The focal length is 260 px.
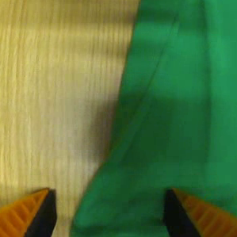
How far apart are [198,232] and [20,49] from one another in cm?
16.3

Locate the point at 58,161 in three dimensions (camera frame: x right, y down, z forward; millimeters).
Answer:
(-38, 31, 156)

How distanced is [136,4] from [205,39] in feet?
0.186

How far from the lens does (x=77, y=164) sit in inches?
6.15

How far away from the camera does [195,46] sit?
0.531ft

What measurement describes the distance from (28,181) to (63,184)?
2.3 centimetres

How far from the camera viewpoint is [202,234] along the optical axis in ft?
0.328

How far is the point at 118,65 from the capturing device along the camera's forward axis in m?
0.161

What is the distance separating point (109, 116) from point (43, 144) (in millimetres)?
47

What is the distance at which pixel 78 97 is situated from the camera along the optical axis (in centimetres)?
15.8

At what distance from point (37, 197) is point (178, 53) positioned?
0.451ft

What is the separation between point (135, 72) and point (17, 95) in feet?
0.259

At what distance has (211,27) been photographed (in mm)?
162

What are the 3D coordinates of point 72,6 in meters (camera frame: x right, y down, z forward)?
(-0.033, -0.090, 0.161)

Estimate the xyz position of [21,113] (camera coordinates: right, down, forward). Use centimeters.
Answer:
(-6.3, -0.3, 15.6)

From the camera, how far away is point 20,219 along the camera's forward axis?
0.369 feet

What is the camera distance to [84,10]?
161 millimetres

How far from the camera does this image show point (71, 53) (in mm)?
159
